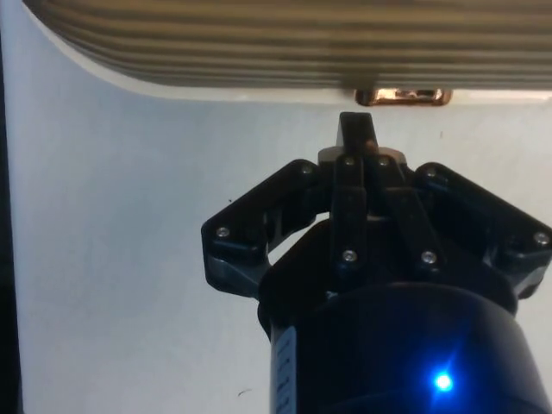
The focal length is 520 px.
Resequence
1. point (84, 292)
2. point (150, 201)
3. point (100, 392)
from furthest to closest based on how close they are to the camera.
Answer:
point (100, 392), point (84, 292), point (150, 201)

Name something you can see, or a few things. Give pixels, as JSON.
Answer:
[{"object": "small copper handle", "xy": [404, 96]}]

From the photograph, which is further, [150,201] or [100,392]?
[100,392]

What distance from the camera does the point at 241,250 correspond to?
156 mm

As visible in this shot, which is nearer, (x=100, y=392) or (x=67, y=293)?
(x=67, y=293)

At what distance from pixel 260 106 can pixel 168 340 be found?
0.825 ft

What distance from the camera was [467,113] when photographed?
0.409 m

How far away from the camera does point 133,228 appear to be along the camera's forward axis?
1.530ft

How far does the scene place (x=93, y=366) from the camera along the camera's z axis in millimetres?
535

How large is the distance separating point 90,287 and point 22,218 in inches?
3.40

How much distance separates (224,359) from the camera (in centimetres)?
52.5

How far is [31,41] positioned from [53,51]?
0.056 ft

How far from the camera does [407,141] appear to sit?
42.1cm

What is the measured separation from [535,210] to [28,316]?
0.472 meters

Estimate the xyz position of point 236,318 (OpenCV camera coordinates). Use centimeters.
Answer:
(-3.9, 9.8, 50.3)

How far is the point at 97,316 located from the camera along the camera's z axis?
0.509 meters

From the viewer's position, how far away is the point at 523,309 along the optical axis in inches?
19.12

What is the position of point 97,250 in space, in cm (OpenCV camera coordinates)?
(-16.3, 3.1, 47.7)
